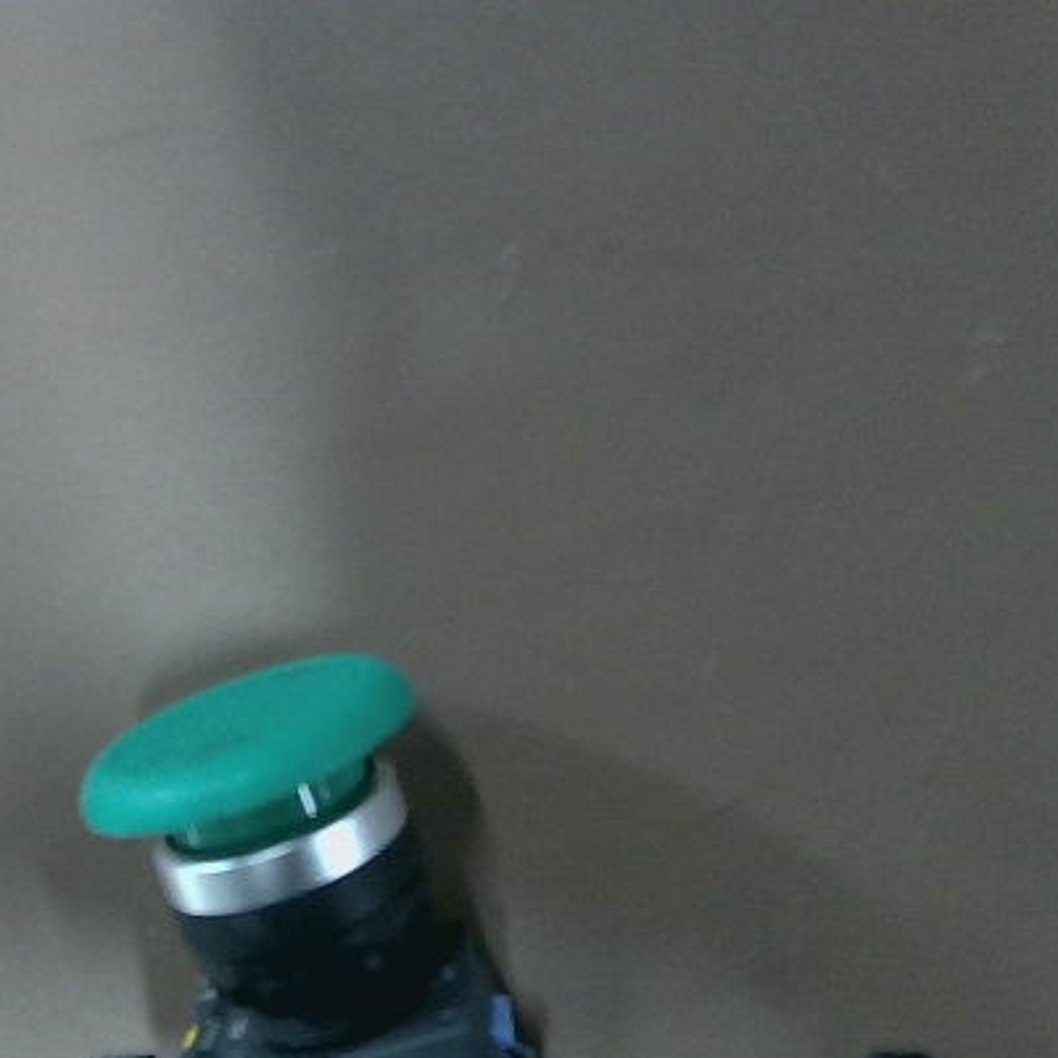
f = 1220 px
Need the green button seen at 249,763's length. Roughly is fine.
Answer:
About 37 millimeters.
